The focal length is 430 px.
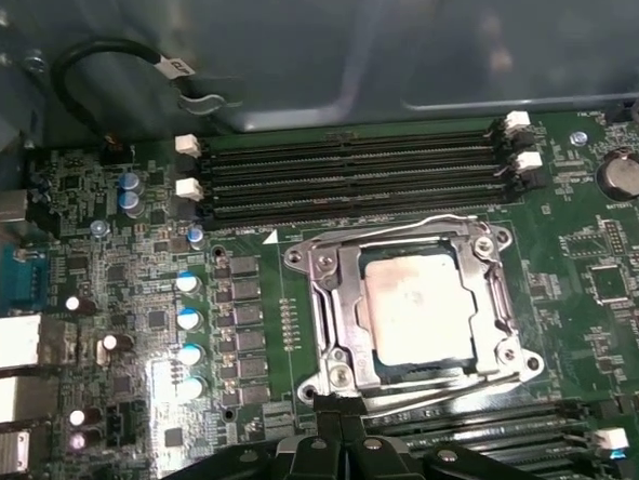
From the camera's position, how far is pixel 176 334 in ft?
0.57

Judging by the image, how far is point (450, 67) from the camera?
0.18 metres

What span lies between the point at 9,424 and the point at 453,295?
0.559 ft

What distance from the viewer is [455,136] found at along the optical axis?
0.679ft

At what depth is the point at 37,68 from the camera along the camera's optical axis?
148 millimetres

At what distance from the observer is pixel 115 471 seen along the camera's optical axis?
0.515 feet

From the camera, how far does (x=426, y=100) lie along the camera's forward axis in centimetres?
20.1

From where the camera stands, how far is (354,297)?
17.7 centimetres

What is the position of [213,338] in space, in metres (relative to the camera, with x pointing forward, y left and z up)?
(0.175, 0.044, -0.041)

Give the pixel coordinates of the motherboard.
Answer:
(98,312)

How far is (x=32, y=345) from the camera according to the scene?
141 mm

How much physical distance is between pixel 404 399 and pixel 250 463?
85 mm

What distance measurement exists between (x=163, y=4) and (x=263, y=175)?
0.251ft

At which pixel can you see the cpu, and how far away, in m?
[416, 312], 0.176 m

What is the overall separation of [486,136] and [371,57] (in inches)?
2.90

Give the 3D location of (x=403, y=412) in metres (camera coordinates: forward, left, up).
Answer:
(0.170, -0.034, -0.069)

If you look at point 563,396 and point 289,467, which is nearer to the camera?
point 289,467

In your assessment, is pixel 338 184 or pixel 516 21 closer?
pixel 516 21

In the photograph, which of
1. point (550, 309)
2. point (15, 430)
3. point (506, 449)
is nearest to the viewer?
point (15, 430)
